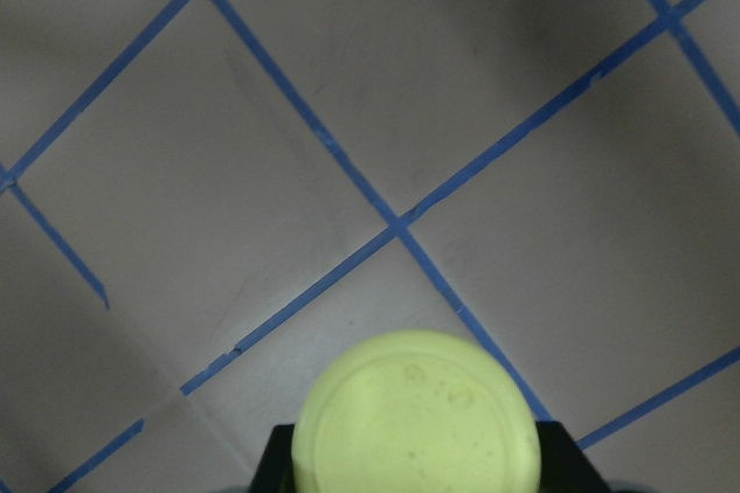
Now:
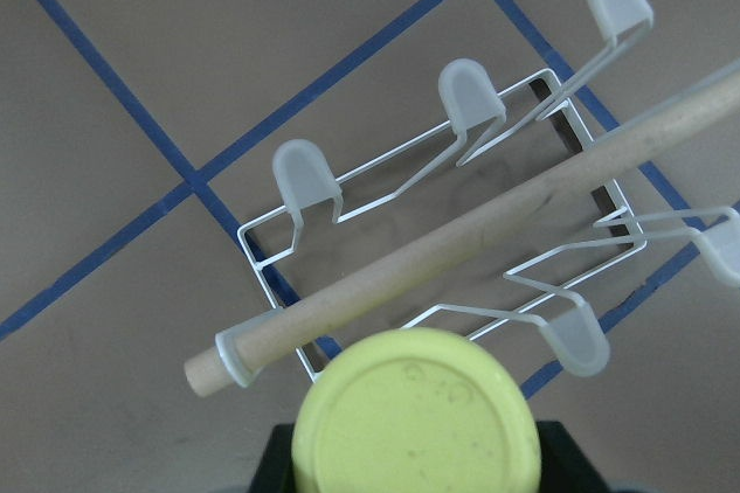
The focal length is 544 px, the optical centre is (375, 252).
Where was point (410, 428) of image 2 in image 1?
moved
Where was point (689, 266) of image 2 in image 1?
out of view
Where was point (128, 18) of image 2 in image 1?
out of view
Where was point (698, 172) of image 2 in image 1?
out of view
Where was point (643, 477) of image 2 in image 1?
out of view
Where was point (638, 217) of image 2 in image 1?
out of view
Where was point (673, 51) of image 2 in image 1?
out of view
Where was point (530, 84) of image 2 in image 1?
out of view
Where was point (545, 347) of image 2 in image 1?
out of view
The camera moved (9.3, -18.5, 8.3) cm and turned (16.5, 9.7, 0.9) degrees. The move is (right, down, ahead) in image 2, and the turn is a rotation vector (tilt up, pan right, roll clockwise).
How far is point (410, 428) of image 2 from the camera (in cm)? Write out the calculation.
Same point in image 1: it moved, so can't triangulate
Depth ≈ 13.5 cm
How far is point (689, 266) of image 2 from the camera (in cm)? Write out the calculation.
Same point in image 1: out of view, so can't triangulate
Depth ≈ 35.6 cm
